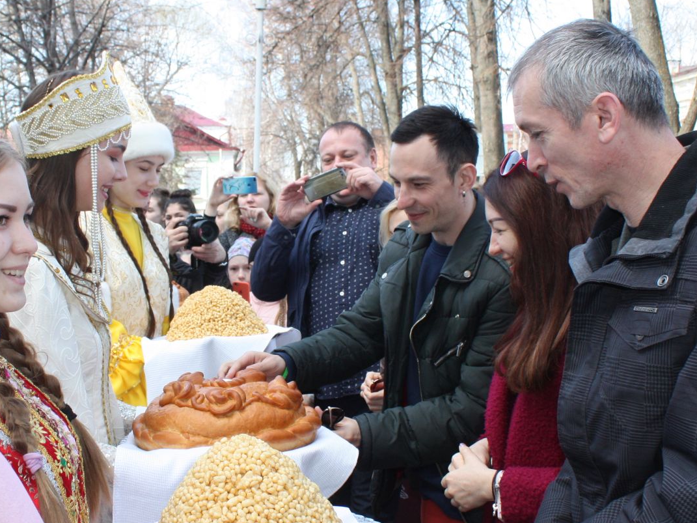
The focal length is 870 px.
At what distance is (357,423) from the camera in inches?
118

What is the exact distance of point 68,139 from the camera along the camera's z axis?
9.07 ft

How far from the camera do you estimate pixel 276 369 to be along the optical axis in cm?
344

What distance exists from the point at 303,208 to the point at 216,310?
1.16m

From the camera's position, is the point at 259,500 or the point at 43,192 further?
the point at 43,192

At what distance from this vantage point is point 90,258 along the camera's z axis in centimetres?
288

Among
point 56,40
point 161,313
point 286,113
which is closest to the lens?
point 161,313

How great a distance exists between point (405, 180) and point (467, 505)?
4.20 feet

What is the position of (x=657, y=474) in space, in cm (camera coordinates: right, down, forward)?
(59, 41, 171)

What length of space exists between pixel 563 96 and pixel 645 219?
312mm

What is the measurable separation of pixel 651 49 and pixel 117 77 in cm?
652

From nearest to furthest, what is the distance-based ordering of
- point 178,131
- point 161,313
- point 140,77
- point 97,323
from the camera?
point 97,323 < point 161,313 < point 140,77 < point 178,131

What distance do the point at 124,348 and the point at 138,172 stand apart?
86 cm

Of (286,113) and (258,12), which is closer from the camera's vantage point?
(258,12)

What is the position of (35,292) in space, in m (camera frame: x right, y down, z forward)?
(-0.93, 0.09, 2.51)

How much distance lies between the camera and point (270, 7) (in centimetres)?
1874

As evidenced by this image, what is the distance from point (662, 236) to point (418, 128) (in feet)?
5.67

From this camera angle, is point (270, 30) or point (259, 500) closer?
point (259, 500)

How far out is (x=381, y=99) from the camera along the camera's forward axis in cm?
2115

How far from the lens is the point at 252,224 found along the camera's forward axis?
662 centimetres

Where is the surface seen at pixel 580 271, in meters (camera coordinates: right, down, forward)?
(0.54, 0.02, 2.08)

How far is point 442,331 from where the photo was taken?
3.01 meters

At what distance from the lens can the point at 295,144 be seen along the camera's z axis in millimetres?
33497
